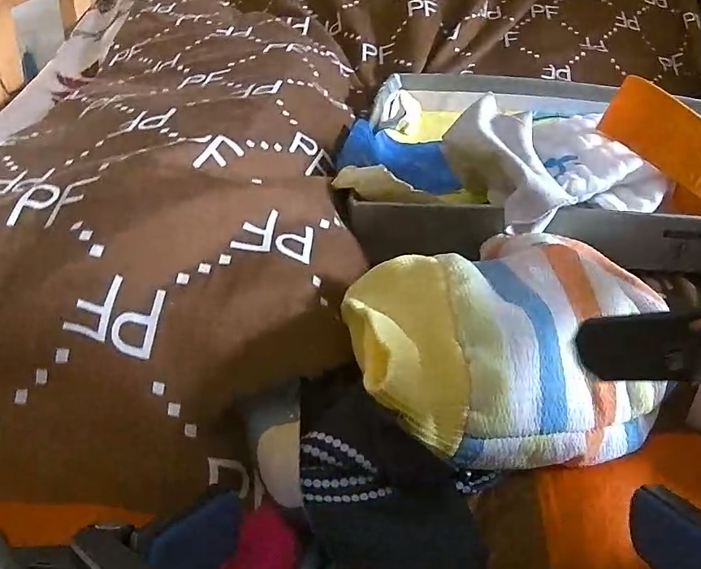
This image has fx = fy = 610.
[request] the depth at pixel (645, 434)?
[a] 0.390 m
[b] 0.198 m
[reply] b
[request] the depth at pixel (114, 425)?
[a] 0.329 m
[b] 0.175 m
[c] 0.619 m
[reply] b
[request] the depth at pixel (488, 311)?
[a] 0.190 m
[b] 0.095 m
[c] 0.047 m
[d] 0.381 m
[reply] a
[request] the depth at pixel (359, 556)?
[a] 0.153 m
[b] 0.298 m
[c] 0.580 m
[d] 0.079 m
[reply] a
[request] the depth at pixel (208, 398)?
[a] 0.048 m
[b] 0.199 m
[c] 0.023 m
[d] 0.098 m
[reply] b
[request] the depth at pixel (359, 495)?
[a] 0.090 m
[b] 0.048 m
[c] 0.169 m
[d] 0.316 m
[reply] c
